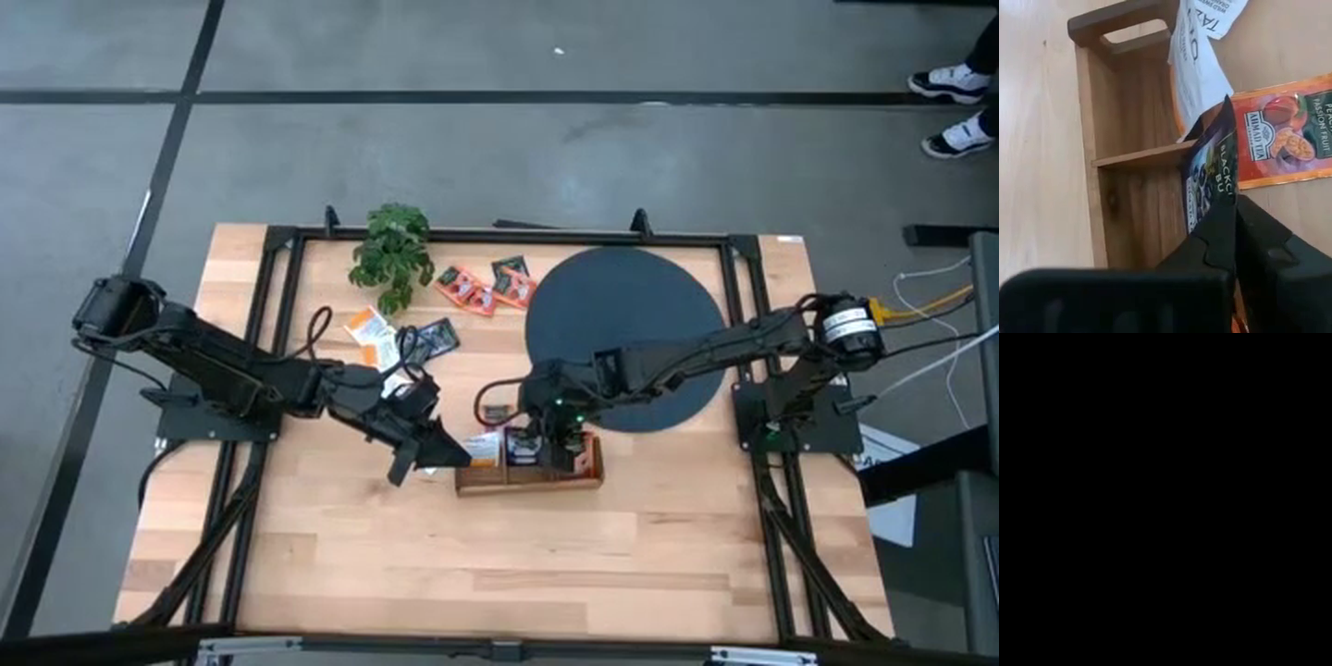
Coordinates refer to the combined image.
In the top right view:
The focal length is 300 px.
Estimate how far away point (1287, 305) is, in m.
0.05
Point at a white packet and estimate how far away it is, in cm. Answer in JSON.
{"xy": [1197, 65], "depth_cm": 13.6}
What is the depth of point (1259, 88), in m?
0.20
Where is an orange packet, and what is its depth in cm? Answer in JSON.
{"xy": [1299, 130], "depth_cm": 19.0}
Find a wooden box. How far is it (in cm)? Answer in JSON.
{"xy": [1114, 166], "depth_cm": 17.2}
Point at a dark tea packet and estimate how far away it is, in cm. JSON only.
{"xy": [1210, 180], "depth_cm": 13.2}
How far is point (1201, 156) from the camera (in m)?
0.14
